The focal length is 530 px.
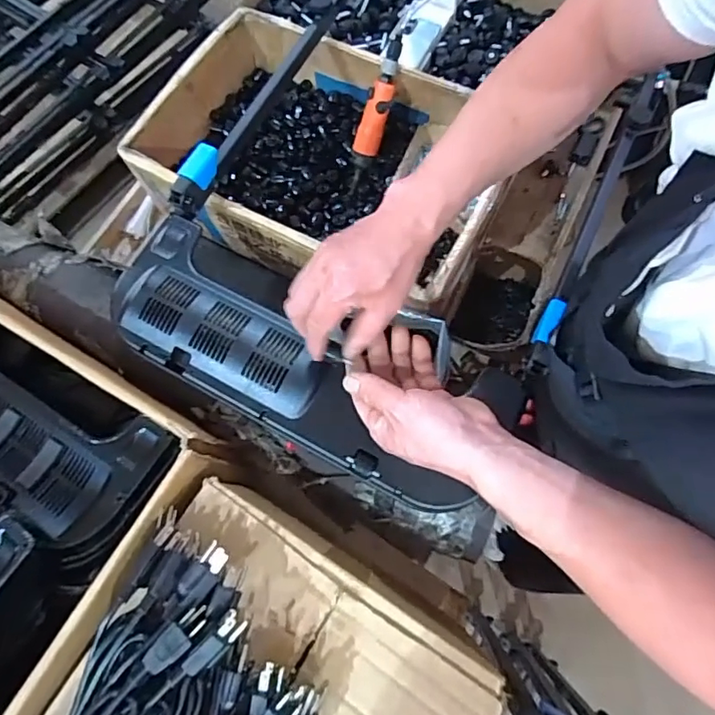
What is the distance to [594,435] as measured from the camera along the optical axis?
1.639 ft

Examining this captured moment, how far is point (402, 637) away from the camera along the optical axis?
20.60 inches

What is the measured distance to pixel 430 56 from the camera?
2.885ft

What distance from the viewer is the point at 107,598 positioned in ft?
1.72

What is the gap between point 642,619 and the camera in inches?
15.50

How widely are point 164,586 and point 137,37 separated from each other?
5.819 ft

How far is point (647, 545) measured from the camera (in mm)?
406

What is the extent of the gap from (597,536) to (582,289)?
0.23 metres

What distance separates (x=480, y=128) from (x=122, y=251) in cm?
75.3

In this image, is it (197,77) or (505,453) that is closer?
(505,453)

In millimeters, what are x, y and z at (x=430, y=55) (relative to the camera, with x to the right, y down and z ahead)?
(131, -545, 881)

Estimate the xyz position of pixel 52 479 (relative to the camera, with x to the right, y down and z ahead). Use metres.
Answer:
(-0.339, 0.128, 0.610)

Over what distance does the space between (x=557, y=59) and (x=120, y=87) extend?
64.82 inches

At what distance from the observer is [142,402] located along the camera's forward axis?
562mm

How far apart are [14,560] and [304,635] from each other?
0.949 ft

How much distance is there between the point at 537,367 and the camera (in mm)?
577

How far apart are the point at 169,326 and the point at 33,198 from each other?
1.36 meters

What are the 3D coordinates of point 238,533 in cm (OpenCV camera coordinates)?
(-11.8, 16.7, 55.1)

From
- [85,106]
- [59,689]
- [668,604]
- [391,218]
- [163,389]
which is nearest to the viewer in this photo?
[668,604]

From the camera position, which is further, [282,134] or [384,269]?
[282,134]

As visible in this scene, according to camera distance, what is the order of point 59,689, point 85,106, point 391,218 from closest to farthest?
1. point 391,218
2. point 59,689
3. point 85,106

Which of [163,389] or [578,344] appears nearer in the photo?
[578,344]

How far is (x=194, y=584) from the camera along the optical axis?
0.49 m
